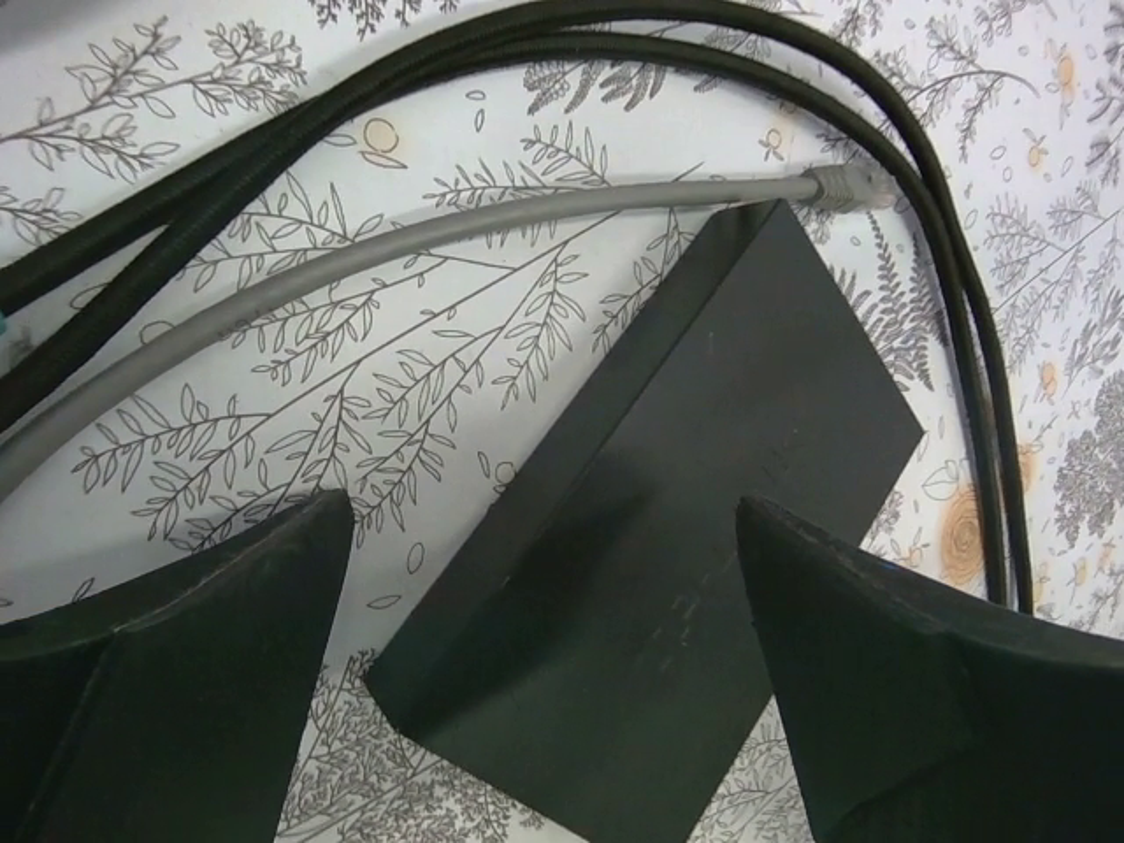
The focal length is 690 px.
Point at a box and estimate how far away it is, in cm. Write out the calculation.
Location: (703, 457)
Opposite edges: (501, 789), (856, 318)
Apparent size = √((856 - 501)² + (789 - 318)²) = 590 px
True size ≈ 15.8 cm
Depth = focal length × true size / apparent size = 690 × 15.8 / 590 = 18.5 cm
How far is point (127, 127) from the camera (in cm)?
12.5
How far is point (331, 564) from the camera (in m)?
0.137
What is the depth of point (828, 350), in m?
0.194
